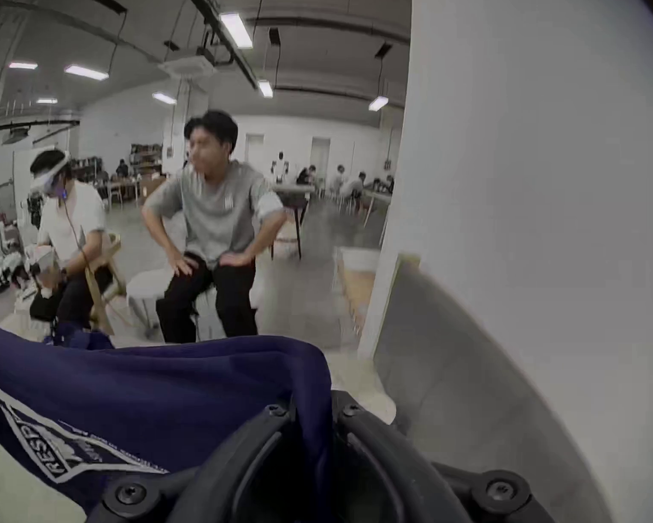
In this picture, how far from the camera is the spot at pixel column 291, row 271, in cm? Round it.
Around 261 centimetres
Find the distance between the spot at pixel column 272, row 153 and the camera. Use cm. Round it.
Around 662 centimetres
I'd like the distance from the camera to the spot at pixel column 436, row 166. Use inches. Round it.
Around 27 inches
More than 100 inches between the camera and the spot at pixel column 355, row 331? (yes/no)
No
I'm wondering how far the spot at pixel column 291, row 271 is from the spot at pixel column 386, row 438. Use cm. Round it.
Around 258 centimetres
